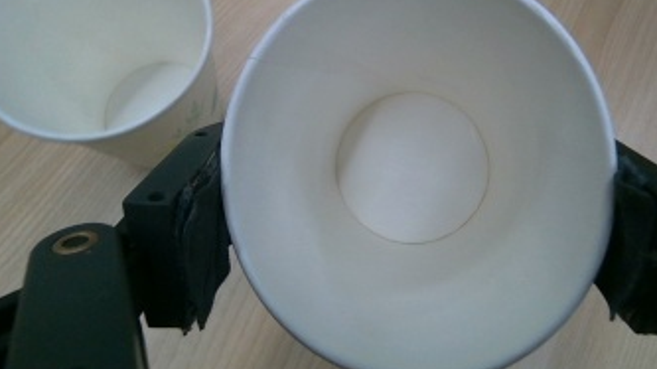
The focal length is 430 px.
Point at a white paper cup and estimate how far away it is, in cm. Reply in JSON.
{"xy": [421, 156], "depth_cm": 12.3}
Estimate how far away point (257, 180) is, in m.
0.089
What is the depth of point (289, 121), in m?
0.097
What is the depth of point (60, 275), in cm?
5.9
